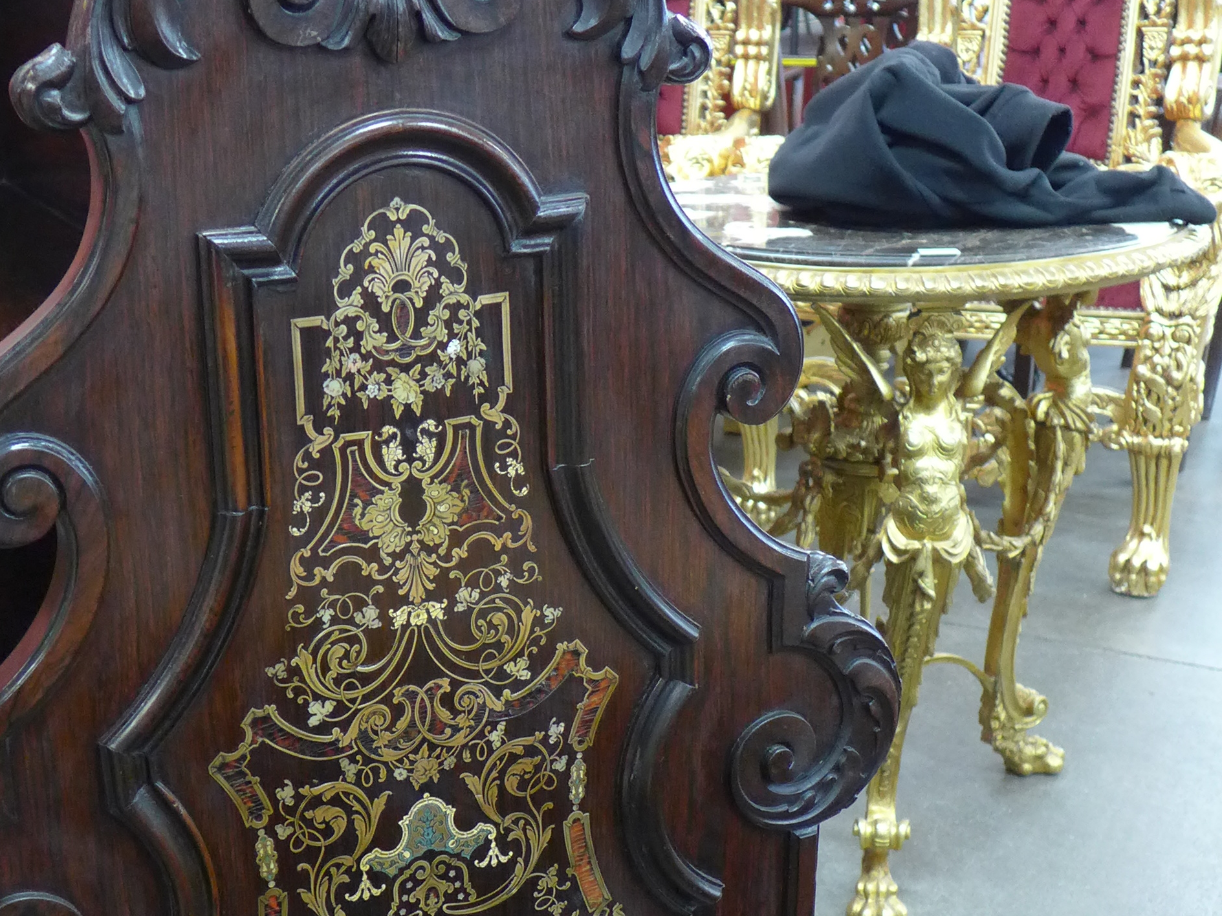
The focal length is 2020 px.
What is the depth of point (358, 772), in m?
1.32
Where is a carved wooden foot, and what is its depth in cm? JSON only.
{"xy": [1147, 515], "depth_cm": 319.3}
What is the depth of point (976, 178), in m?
2.16
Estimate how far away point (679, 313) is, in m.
1.30
